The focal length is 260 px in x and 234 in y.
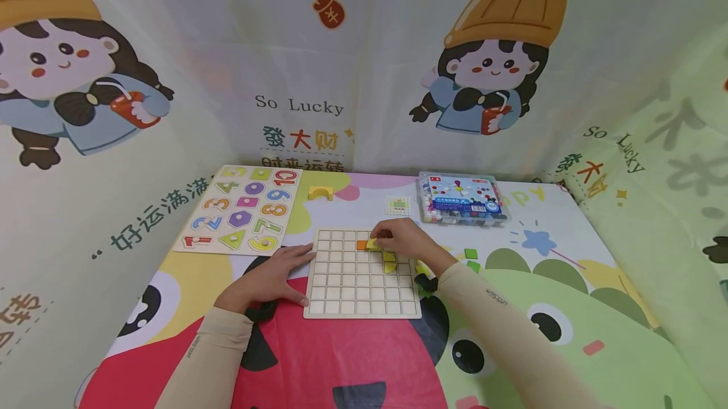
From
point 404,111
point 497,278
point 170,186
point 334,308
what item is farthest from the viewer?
point 170,186

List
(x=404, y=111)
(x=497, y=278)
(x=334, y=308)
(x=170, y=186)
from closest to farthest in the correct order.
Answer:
(x=334, y=308)
(x=497, y=278)
(x=404, y=111)
(x=170, y=186)

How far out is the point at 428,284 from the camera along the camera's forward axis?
48.2cm

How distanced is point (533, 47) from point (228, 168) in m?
0.77

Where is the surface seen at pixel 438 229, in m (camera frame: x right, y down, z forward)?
(0.177, 0.068, 0.637)

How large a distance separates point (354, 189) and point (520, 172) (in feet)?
1.63

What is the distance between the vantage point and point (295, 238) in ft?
1.94

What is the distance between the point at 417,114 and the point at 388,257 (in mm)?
392

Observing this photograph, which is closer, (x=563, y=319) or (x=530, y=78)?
(x=563, y=319)

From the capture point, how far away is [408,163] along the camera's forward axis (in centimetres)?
78.2

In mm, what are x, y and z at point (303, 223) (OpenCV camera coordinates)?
(-147, 51, 627)

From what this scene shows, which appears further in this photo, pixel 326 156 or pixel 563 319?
pixel 326 156

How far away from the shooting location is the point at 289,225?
61.4 cm

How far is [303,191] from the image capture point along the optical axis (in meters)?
0.69

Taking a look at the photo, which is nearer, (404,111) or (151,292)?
(151,292)

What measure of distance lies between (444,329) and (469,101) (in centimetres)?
54.8

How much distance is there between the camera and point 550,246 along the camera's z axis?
2.036ft

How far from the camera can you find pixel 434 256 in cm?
45.6

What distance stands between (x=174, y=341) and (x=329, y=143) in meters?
0.57

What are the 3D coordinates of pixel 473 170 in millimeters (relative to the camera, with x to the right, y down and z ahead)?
(326, -112, 790)

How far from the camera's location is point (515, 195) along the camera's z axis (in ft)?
2.38

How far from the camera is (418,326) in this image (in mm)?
488

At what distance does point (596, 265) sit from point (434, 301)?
39.7 centimetres
